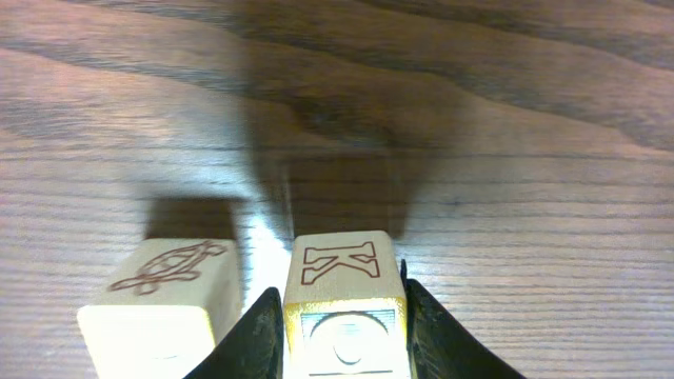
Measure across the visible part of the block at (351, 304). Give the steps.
Actual span ≈ 2.9 cm
Edge pixels: (284, 304), (405, 304)
Span in pixels = 405 − 284 = 121 px
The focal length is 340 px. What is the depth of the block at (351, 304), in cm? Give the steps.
Depth = focal length × actual span ÷ span in pixels = 340 × 2.9 ÷ 121 = 8.1 cm
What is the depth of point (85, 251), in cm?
10.9
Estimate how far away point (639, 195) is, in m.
0.104
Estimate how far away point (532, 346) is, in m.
0.128
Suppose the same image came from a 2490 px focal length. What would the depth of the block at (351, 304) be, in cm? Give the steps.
Depth = focal length × actual span ÷ span in pixels = 2490 × 2.9 ÷ 121 = 59.7 cm
